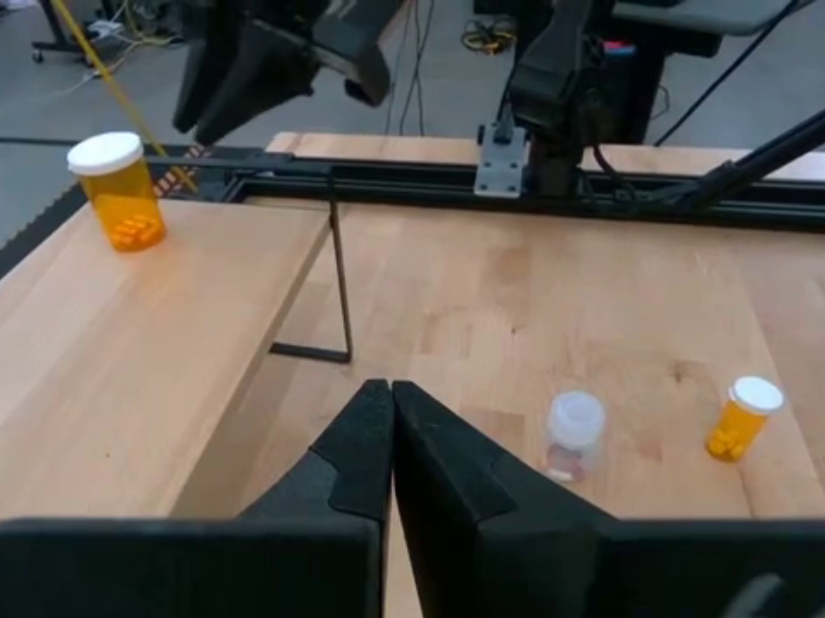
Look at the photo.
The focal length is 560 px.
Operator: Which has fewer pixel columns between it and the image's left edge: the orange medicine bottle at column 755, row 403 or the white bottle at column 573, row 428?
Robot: the white bottle
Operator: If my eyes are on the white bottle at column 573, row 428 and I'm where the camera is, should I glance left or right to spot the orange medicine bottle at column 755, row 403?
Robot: right
